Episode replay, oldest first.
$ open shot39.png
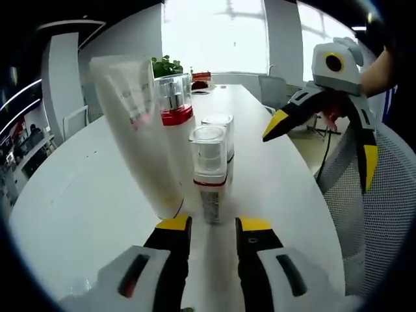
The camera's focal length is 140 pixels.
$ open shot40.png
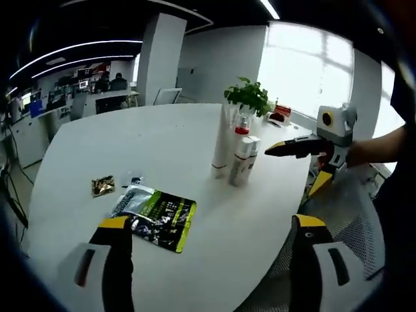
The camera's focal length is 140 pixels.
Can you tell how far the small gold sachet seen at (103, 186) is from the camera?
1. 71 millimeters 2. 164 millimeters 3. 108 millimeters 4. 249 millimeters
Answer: 4. 249 millimeters
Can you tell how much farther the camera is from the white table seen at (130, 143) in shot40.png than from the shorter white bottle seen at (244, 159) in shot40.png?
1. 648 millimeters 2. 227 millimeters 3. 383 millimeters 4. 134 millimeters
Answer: 4. 134 millimeters
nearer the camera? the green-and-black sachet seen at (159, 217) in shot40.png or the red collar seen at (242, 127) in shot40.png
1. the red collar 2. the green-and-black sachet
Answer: 2. the green-and-black sachet
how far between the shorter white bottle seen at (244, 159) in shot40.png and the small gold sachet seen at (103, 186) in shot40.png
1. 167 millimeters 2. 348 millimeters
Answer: 2. 348 millimeters
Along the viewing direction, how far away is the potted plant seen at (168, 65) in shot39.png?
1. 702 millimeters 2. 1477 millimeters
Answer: 1. 702 millimeters
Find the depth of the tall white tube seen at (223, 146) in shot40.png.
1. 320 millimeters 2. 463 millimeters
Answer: 1. 320 millimeters
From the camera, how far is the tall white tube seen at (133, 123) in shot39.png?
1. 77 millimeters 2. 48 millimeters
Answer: 1. 77 millimeters
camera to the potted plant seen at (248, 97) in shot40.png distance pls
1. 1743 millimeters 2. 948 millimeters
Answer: 2. 948 millimeters
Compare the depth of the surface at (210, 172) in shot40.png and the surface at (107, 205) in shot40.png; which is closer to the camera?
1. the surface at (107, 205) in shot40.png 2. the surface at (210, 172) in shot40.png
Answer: 1. the surface at (107, 205) in shot40.png
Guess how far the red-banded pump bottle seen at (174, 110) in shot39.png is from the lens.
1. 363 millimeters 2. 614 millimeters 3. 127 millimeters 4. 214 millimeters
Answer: 3. 127 millimeters
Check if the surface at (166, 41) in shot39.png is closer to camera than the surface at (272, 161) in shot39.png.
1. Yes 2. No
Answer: 2. No
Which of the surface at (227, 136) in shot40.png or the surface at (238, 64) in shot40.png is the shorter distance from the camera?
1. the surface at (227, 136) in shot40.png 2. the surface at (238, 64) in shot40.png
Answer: 1. the surface at (227, 136) in shot40.png
